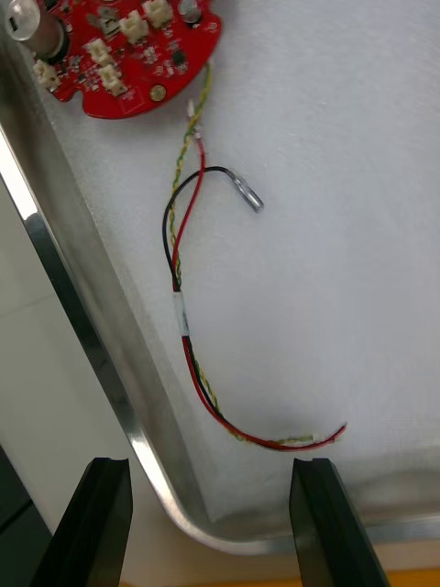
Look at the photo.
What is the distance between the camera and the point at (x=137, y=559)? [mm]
~249 millimetres.
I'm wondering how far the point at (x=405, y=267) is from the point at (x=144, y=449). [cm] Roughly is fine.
~15 centimetres.
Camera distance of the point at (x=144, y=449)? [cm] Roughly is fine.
~18 centimetres.
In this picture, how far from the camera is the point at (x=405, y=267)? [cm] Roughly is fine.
~16 centimetres.
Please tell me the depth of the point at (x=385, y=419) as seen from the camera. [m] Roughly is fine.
~0.18 metres.
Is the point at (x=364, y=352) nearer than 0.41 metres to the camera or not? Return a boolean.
True
